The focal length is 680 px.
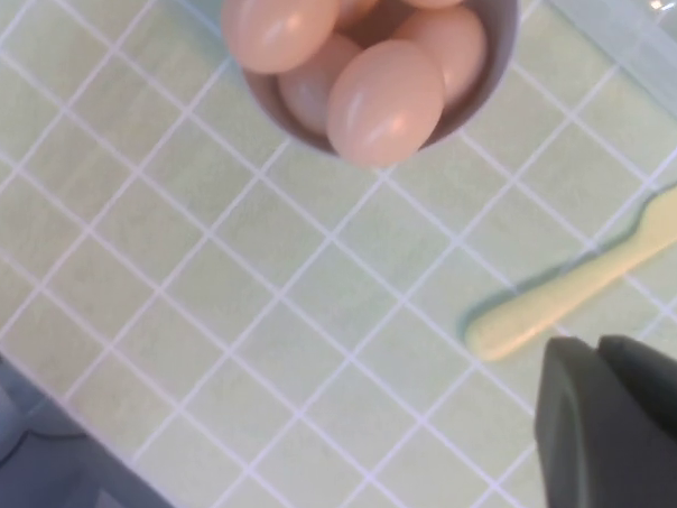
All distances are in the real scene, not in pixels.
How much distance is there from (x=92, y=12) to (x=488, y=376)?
26.5 centimetres

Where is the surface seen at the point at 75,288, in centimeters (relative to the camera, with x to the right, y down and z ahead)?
(-13.5, 1.8, 34.7)

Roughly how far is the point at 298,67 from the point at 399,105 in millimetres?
62

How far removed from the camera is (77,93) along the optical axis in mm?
340

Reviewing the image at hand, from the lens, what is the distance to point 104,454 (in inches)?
13.87

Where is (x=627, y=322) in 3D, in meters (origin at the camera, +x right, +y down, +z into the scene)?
(0.137, 0.033, 0.327)

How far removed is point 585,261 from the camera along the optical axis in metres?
0.326

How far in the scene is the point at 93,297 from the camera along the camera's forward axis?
0.346 metres

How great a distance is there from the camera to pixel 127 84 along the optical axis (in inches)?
13.31

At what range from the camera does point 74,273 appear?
34.6 cm

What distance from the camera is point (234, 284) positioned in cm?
34.1

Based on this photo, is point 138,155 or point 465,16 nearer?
point 465,16

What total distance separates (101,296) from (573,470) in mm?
306

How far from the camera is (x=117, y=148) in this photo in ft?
1.118

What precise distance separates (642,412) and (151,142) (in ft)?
0.958

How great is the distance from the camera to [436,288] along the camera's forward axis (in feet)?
1.091

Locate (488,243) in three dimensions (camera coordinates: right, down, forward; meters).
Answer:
(0.072, -0.005, 0.330)

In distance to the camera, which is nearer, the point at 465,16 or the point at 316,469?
the point at 465,16

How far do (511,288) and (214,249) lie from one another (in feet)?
0.485

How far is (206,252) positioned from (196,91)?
0.080 metres
